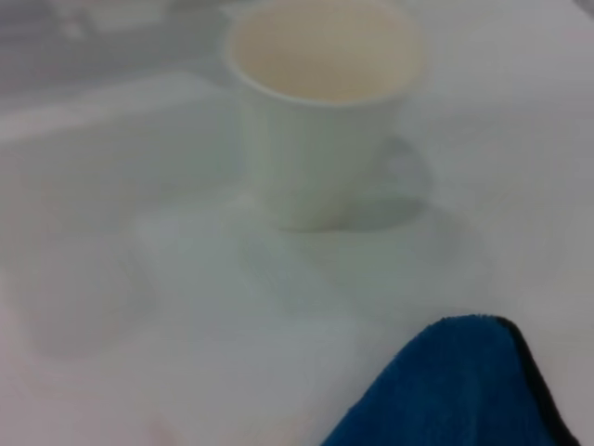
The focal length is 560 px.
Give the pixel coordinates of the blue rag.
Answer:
(464, 389)

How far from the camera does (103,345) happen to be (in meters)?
0.23

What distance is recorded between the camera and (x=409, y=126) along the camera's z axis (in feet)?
1.09

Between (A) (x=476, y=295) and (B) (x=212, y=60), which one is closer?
(A) (x=476, y=295)

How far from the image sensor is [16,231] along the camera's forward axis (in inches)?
10.20

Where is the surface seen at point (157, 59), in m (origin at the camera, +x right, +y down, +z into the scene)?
(-0.092, -0.104, 0.356)

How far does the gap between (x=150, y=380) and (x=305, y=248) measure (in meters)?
0.09

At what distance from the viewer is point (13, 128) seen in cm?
30.6

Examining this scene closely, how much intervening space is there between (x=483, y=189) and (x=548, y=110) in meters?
0.09

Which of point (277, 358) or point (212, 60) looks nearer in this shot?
point (277, 358)

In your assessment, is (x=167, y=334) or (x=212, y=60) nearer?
(x=167, y=334)

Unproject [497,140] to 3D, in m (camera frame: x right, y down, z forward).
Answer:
(0.114, -0.049, 0.332)

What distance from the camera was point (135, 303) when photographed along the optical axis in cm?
24.0

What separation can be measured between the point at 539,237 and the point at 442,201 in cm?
5.1

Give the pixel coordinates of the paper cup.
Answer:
(320, 103)

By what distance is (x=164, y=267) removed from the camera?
0.830 ft

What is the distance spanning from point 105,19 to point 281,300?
0.820 ft

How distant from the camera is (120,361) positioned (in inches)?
8.79

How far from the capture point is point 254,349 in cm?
23.1
